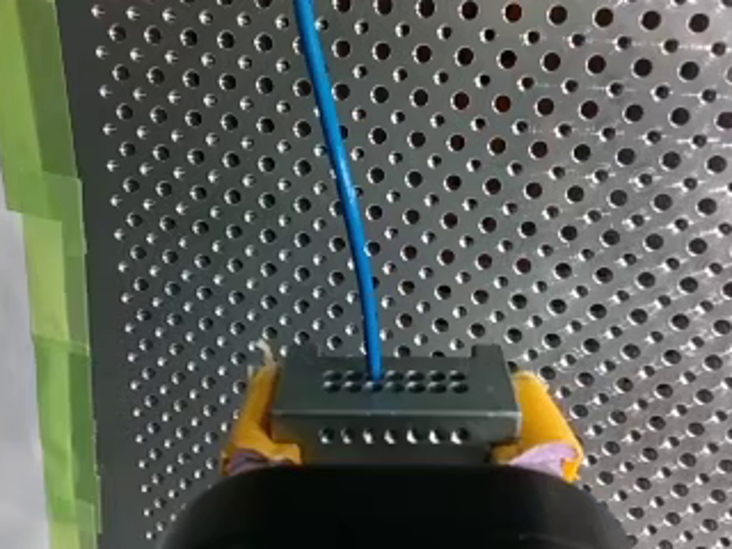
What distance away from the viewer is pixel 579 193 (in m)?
0.34

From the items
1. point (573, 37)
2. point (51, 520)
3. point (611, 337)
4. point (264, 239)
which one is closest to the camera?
point (573, 37)

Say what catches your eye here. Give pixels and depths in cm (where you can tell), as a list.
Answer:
- connector (394, 396)
- cable (341, 188)
- green tape (51, 284): 43.2 cm

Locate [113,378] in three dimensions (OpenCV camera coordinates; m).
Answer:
(-0.162, 0.067, 0.446)

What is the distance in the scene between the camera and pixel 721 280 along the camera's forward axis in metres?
0.34

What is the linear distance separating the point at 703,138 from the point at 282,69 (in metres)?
0.21

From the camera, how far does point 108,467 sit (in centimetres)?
47.4

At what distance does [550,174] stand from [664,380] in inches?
4.99

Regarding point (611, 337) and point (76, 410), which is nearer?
point (611, 337)

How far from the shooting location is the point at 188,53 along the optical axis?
14.18 inches

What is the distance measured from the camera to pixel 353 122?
35.2 cm

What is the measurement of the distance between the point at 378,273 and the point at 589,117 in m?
0.13

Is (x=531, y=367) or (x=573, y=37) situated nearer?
(x=573, y=37)

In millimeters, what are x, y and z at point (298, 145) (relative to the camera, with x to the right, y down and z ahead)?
(-35, -67, 363)

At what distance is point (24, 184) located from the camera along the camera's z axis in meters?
0.41

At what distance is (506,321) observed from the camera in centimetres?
36.9

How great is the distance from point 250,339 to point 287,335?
0.078ft

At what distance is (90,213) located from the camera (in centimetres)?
40.8
